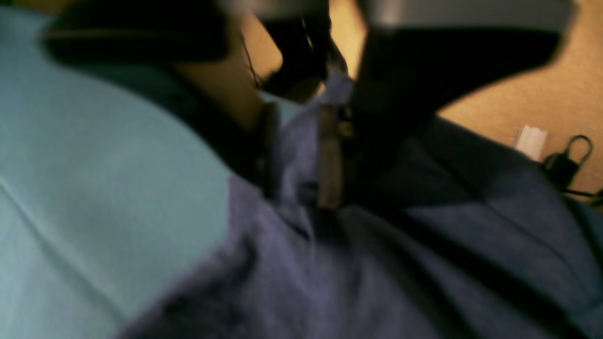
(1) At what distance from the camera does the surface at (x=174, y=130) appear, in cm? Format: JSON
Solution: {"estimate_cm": 21}
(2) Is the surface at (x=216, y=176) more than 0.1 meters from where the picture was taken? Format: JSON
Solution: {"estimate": true}
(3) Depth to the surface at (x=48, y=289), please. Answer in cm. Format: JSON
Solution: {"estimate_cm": 19}
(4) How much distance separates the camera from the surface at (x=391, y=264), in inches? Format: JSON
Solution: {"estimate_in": 5}
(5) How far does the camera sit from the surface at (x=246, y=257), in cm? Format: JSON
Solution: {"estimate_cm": 14}
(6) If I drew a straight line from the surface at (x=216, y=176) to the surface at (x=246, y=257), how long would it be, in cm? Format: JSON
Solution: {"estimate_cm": 7}
